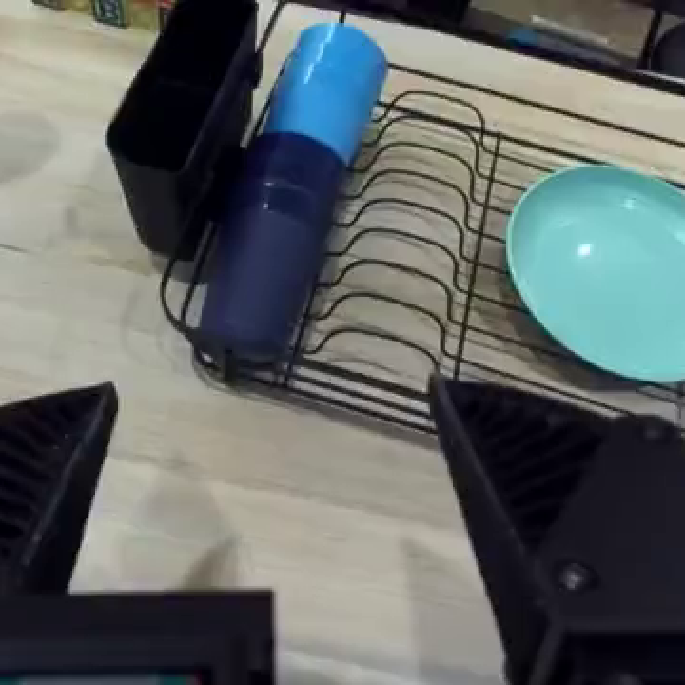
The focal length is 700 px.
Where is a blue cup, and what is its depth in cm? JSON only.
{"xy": [333, 77], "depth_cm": 48.2}
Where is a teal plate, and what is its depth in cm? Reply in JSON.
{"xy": [628, 273], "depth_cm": 51.3}
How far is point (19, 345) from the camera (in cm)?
47.6
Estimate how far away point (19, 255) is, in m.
0.506
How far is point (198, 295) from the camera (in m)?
0.501
